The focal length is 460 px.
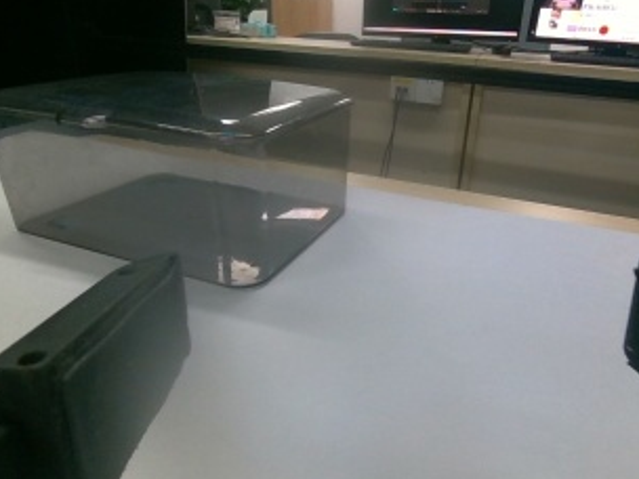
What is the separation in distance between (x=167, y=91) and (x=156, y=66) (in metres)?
1.198

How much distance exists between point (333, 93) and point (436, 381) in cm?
23.5

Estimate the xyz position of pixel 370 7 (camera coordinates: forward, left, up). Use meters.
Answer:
(1.763, -0.203, 0.909)

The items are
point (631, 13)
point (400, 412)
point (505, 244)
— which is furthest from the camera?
point (631, 13)

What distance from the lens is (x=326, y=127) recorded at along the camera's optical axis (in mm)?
335

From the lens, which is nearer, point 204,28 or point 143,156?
point 143,156

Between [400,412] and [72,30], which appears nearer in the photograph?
[400,412]

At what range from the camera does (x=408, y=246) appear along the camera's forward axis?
1.151 ft

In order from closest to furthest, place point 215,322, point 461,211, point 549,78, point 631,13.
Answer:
1. point 215,322
2. point 461,211
3. point 549,78
4. point 631,13

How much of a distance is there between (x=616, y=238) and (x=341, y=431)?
302mm

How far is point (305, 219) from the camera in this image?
0.338 m

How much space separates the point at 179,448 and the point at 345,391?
0.246 feet

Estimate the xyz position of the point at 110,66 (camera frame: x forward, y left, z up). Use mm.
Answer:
(1476, 644, 539)

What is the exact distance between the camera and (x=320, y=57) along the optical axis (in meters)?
1.495

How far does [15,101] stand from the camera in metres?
0.325

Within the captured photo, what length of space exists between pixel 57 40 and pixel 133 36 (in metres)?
0.285

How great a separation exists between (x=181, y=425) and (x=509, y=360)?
0.536 feet

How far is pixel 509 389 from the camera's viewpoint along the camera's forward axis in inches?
8.45

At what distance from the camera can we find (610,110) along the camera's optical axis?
49.90 inches

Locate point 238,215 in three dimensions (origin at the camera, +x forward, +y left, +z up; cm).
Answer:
(27.8, 4.7, 1.4)

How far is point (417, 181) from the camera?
1589mm

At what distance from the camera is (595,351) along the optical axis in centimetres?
23.6

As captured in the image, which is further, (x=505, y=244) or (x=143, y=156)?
(x=505, y=244)
